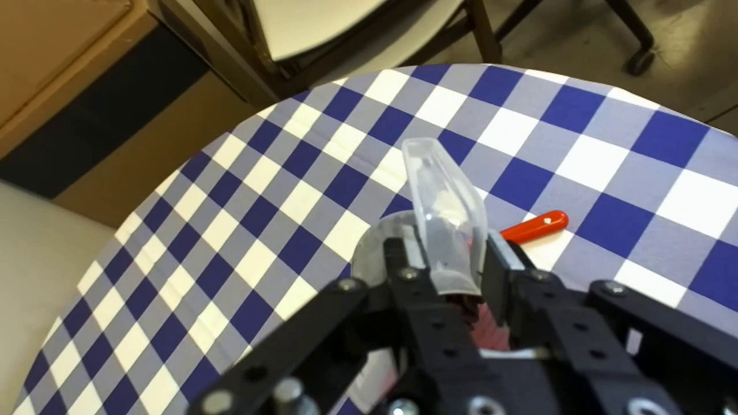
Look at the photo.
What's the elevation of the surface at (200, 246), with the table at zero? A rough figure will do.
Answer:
0 cm
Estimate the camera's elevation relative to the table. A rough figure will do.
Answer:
38 cm
